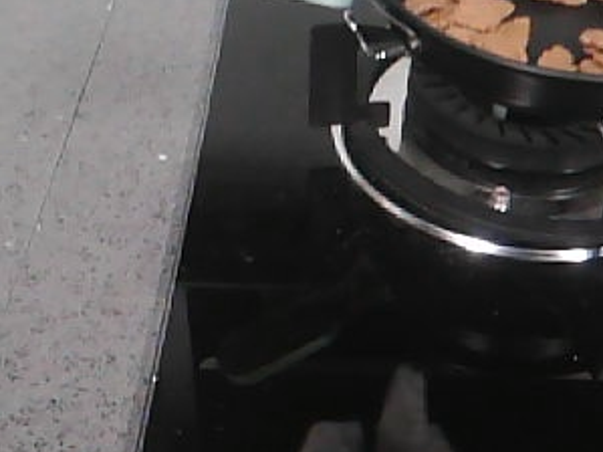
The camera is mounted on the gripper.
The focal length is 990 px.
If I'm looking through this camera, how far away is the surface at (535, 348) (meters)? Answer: 0.363 meters
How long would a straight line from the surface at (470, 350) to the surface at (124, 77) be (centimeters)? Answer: 23.3 centimeters
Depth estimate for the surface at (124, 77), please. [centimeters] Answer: 49.7 centimeters
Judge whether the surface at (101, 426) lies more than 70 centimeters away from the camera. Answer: No
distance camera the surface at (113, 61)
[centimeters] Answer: 50.7 centimeters
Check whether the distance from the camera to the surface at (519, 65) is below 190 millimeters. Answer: No
